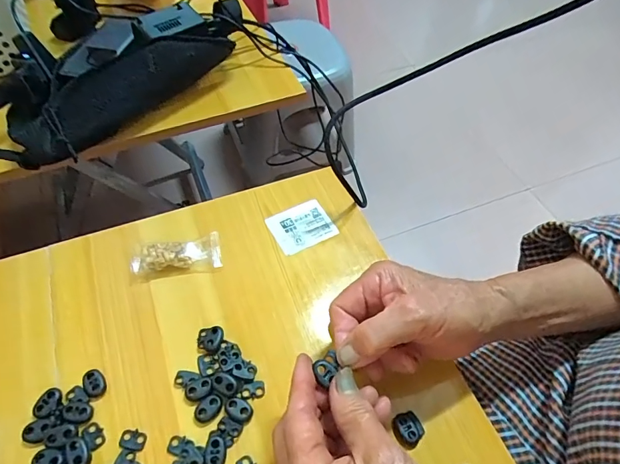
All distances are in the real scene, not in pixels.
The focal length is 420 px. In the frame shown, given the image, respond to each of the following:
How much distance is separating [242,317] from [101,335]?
0.117 meters

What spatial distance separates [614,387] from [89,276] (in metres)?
0.416

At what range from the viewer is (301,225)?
41.5 centimetres

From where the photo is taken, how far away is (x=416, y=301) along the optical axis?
0.269 metres

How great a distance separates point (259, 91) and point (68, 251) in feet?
0.942

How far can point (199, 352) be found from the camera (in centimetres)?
33.7

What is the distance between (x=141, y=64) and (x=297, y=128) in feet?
2.455

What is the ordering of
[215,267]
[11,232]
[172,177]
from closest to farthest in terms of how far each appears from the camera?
[215,267] → [11,232] → [172,177]

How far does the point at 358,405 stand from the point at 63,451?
205 millimetres

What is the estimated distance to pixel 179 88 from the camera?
50.9 cm

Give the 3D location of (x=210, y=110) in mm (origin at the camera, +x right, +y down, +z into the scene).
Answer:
(-121, -149, 503)

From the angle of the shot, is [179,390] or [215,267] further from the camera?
[215,267]

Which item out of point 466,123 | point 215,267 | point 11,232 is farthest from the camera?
point 466,123

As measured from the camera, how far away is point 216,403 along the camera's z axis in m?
0.312

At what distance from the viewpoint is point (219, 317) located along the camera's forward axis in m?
0.355

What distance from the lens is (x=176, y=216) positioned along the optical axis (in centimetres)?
41.5

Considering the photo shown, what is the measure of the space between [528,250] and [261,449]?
0.970 feet

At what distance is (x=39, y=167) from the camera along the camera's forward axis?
433mm

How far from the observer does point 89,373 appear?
1.049 feet

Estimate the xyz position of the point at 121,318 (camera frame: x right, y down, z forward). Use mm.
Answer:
(-161, 74, 353)

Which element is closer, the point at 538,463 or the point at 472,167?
the point at 538,463

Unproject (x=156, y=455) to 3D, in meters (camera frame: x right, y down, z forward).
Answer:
(-0.109, 0.158, 0.294)

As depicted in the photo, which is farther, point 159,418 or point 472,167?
point 472,167
